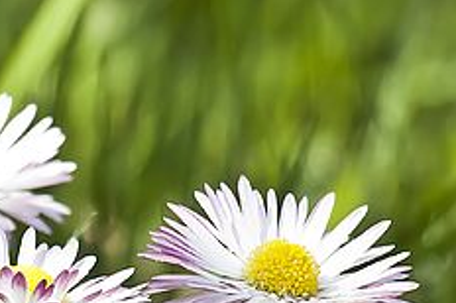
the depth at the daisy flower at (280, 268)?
26.7 centimetres
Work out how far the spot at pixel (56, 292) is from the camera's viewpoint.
26.2 centimetres
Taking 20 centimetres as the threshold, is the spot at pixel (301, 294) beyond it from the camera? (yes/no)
Yes
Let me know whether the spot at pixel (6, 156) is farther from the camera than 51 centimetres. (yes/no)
No
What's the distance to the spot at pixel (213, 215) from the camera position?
27.4 centimetres
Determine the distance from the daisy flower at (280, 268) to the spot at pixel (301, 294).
0.3 centimetres
